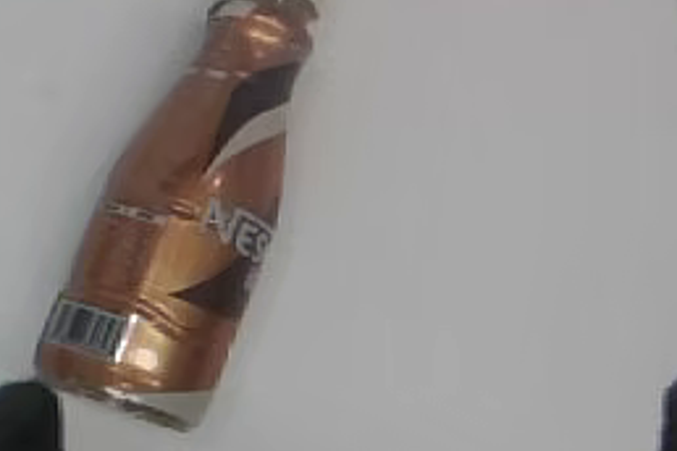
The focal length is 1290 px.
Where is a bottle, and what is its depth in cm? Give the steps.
Location: (145, 318)
Endpoints: (129, 146), (276, 203)
Size in pixels = sqrt((276 - 129)^2 + (203 - 146)^2) = 158 px
Actual size: about 5.1 cm
Depth = focal length * actual size / size in pixels = 1290 * 5.1 / 158 = 41.6 cm
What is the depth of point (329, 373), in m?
0.456
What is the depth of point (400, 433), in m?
0.456
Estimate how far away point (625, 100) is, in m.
0.494
